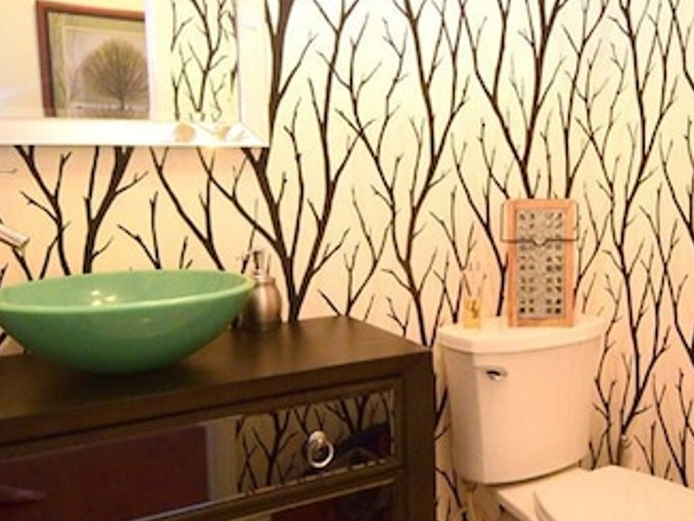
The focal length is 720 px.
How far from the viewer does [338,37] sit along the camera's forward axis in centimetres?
159

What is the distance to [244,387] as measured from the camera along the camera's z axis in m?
1.18

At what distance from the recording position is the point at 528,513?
154 centimetres

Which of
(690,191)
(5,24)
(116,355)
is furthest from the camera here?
(690,191)

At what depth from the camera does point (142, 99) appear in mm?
1460

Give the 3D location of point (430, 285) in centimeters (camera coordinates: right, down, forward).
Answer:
(21, 6, 177)

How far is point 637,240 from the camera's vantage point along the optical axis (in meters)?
1.80

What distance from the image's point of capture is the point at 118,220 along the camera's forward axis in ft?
4.83

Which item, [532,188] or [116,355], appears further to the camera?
[532,188]

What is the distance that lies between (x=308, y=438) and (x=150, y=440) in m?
0.26

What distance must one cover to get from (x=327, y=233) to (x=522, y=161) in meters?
0.56

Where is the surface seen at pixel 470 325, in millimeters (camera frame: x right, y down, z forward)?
(303, 157, 1721)

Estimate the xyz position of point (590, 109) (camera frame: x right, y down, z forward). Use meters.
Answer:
(0.65, -0.40, 1.86)

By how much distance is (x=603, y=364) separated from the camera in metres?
1.96

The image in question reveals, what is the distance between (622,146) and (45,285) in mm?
1374

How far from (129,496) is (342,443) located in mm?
352

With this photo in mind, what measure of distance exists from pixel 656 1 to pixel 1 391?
1610 mm

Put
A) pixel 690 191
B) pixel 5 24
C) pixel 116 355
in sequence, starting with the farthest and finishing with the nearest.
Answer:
pixel 690 191 > pixel 5 24 > pixel 116 355

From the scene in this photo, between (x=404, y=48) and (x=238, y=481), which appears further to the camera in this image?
(x=404, y=48)

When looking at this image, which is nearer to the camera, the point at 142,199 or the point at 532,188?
the point at 142,199

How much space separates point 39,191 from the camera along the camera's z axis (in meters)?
1.42

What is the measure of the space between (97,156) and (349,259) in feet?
1.85

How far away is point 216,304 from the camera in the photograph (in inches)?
45.2
